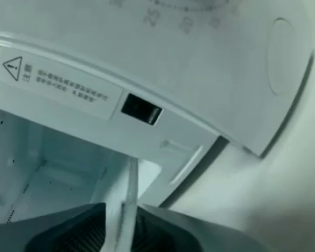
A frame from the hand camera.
Taking depth into account, what's the distance between point (162, 170) and point (99, 130)? Use millimetres. Answer: 61 millimeters
What depth would a depth sensor at the camera report for point (44, 190)? Use millimetres. Answer: 245 millimeters
Compute the depth of point (99, 130) in camera coordinates. Use millimetres. Answer: 79 millimeters
checking depth order, point (152, 104) or point (162, 170) nearer the camera? Answer: Point (152, 104)
Does the camera see point (189, 160) from a shorter distance than point (177, 94)? Answer yes or no. Answer: No
In this picture, how far from the camera is point (62, 86)? Use millimetres. Answer: 61 millimeters
